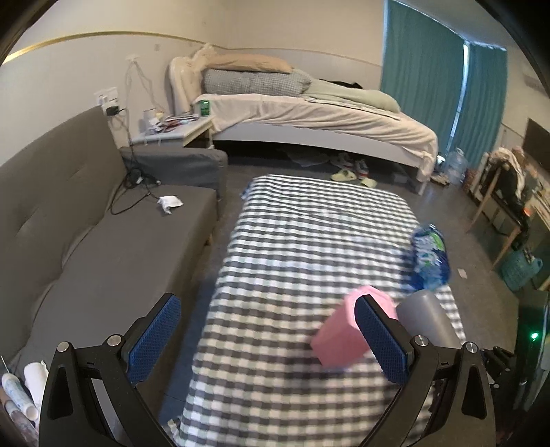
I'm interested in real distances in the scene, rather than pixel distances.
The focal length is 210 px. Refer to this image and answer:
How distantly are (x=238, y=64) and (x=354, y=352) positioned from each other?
1.926 metres

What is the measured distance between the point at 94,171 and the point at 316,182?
0.879 metres

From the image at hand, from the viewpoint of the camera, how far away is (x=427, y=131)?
1194mm

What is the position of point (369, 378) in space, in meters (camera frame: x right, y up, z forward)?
(0.122, -0.171, 0.189)

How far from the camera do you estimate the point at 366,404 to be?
164mm

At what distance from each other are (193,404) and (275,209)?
35.5cm

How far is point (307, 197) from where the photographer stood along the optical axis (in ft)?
1.494

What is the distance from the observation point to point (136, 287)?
49.8cm

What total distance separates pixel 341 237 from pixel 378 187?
150.1cm

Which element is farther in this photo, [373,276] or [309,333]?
[373,276]

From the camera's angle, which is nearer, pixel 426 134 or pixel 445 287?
pixel 445 287

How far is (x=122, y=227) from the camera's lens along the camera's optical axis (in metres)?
0.668

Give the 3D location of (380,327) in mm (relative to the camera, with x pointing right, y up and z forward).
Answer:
(51, -41, 79)

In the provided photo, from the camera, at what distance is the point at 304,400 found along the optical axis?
17.6 cm

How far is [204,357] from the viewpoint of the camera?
209 millimetres

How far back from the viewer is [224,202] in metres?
0.964

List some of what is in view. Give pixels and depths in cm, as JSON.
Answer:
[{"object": "bed", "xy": [309, 113], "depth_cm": 133.2}, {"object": "cup", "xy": [428, 317], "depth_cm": 17.4}, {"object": "grey sofa", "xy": [103, 248], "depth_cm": 58.7}]

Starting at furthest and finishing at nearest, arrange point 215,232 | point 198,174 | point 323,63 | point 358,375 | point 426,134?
point 323,63, point 426,134, point 215,232, point 198,174, point 358,375
